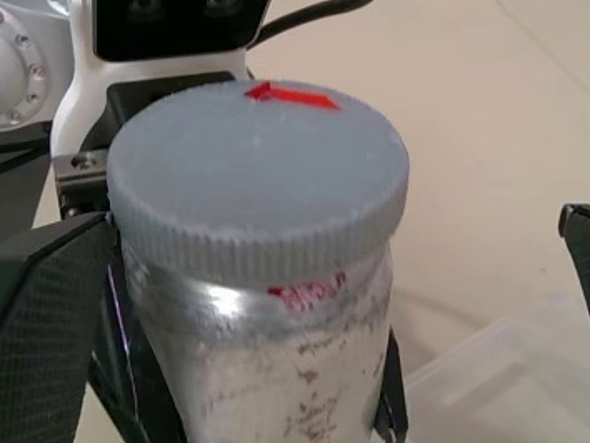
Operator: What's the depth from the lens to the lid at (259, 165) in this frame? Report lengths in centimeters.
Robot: 9.9 centimeters
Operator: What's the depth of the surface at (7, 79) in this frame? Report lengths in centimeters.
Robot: 22.7 centimeters
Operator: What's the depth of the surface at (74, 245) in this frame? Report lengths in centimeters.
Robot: 8.7 centimeters
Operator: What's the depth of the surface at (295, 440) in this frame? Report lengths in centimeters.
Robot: 11.4 centimeters
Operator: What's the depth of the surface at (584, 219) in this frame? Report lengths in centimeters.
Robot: 9.7 centimeters
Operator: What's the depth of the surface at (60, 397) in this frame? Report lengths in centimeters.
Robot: 8.0 centimeters
